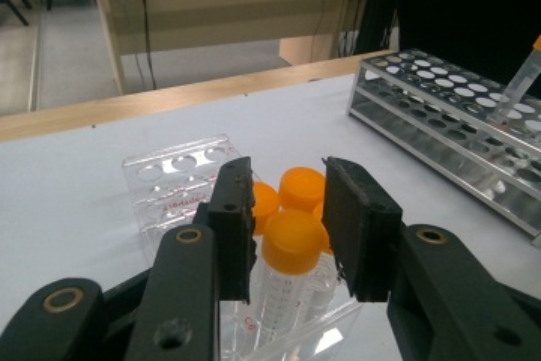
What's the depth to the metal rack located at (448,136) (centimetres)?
31.5 centimetres
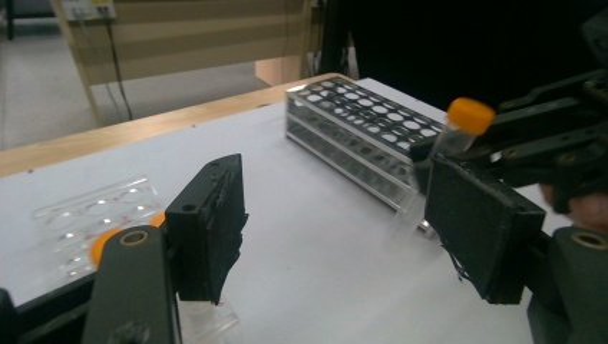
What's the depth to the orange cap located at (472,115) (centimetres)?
15.3 centimetres
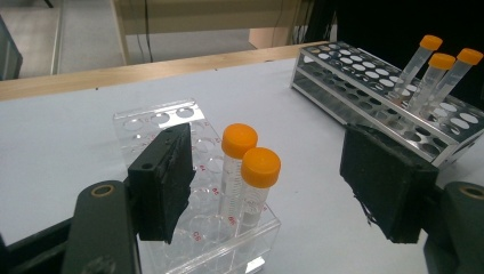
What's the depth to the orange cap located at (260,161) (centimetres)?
13.1 centimetres
